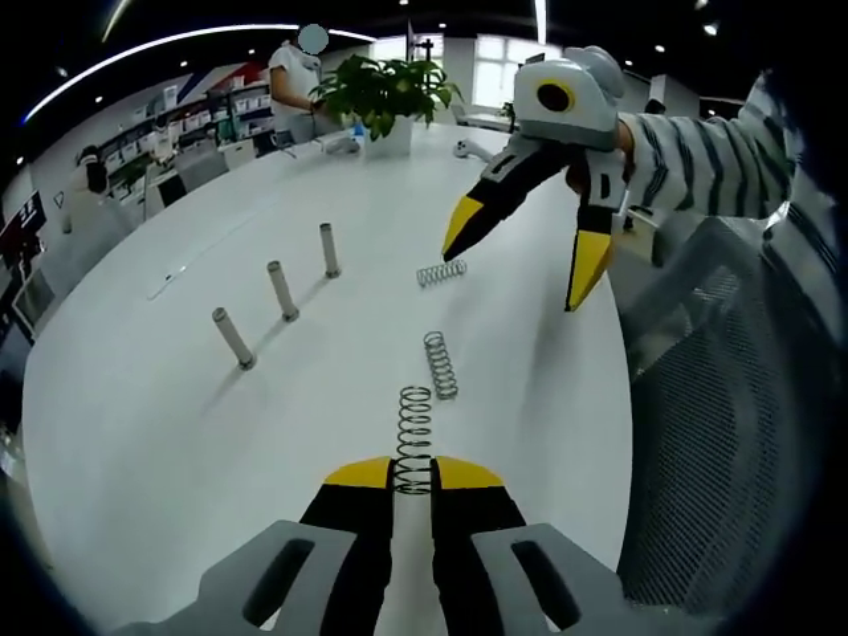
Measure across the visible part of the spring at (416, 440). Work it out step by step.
Physical size: about 2.0 cm
Endpoints: (398, 439), (430, 441)
Size in pixels = sqrt((430 - 398)^2 + (441 - 439)^2) = 32 px
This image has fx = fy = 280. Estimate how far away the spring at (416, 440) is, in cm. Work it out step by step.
Distance = focal length * physical size / size in pixels = 280 * 2.0 / 32 = 17.5 cm
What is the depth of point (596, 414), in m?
0.178
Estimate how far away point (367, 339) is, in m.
0.225
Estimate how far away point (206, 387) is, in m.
0.185
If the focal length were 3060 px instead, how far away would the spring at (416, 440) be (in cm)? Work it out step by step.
Distance = focal length * physical size / size in pixels = 3060 * 2.0 / 32 = 191.2 cm
